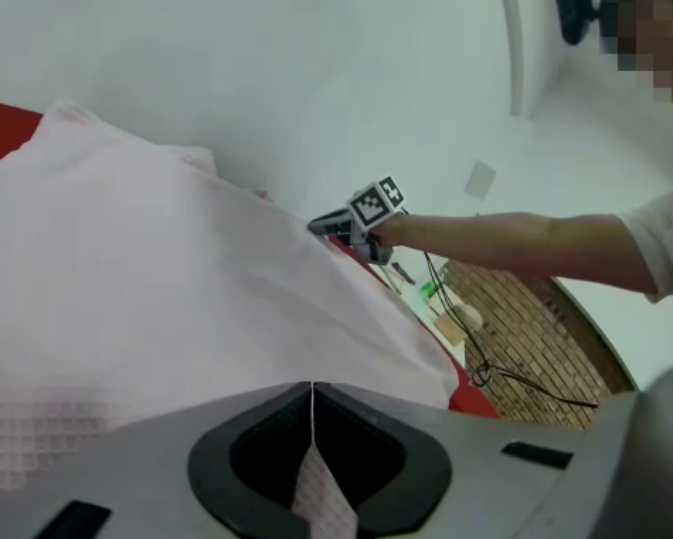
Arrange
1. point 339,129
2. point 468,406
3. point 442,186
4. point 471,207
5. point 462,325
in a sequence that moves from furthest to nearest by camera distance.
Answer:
point 471,207 > point 442,186 > point 462,325 > point 339,129 > point 468,406

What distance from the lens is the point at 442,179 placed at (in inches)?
41.58

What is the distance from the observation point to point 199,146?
354 millimetres

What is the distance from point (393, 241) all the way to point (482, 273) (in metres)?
1.315

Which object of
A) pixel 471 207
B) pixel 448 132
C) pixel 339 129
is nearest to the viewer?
pixel 339 129

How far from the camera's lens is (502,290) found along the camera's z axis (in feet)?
4.175

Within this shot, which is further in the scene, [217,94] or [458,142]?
[458,142]

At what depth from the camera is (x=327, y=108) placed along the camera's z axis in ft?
1.557

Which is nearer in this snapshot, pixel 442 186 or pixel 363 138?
pixel 363 138

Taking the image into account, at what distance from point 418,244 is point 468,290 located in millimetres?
1285

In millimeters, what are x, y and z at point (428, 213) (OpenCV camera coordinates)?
(538, -326, 1202)

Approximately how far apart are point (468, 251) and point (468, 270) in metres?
1.296

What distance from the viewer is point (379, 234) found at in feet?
1.339

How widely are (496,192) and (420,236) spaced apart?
1313mm

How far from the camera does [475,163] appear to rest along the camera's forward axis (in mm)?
1164

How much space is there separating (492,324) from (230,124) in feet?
5.520

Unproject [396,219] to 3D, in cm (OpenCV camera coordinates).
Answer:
(10.9, -9.2, 38.6)

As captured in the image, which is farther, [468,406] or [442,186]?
[442,186]

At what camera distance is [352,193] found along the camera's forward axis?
72.9 cm

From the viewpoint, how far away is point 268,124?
0.418 metres

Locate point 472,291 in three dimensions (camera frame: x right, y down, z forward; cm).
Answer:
(94.6, 14.3, 137.9)

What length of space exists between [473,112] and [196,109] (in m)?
1.167

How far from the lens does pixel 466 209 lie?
4.291 feet
